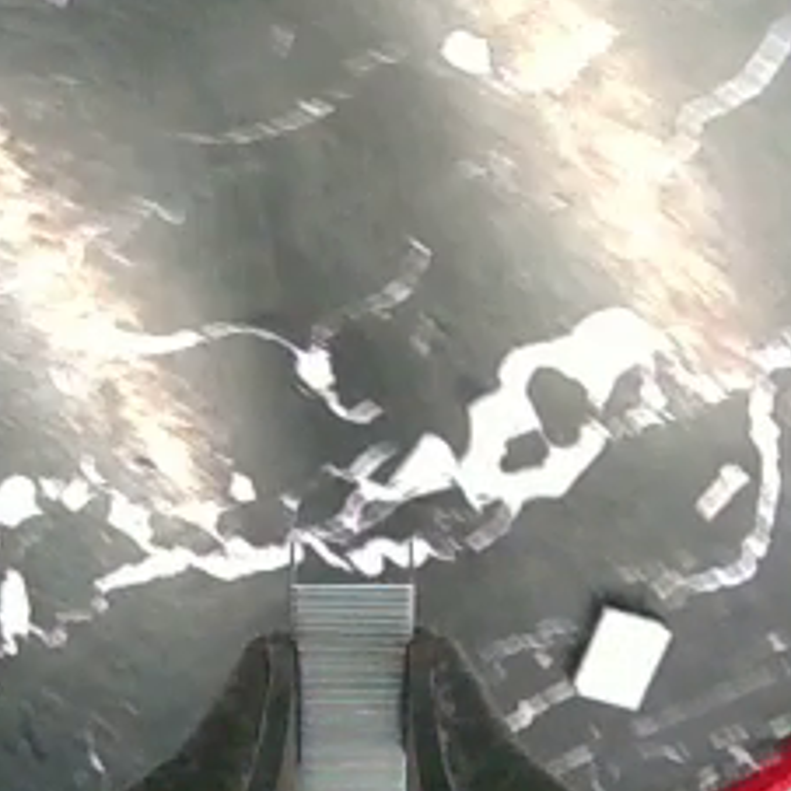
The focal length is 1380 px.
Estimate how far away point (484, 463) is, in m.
0.246
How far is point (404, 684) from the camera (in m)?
0.142
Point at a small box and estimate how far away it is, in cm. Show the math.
Position in the image: (628, 645)
Opposite edges: (605, 702), (640, 614)
Size in the image = √((640 − 605)² + (702 − 614)²) = 95 px
Actual size ≈ 1.8 cm
Depth = focal length × actual size / size in the image = 1380 × 1.8 / 95 = 26.1 cm
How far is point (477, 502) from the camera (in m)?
0.249
